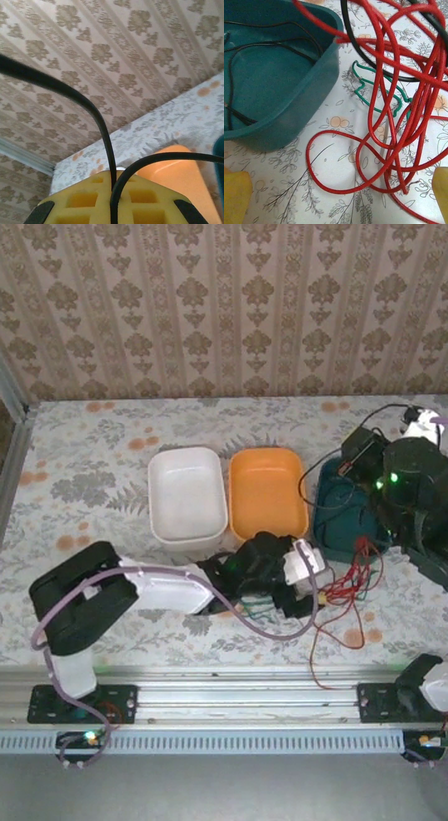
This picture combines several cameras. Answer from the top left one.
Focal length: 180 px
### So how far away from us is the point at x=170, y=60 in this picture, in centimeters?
I'd say 58cm.

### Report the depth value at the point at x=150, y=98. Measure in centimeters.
It's about 68cm away.

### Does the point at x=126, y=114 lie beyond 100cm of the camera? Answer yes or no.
no

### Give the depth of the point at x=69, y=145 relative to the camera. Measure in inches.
34in.

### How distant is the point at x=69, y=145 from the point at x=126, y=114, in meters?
It comes to 0.33m.

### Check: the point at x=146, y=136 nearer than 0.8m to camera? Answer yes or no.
yes

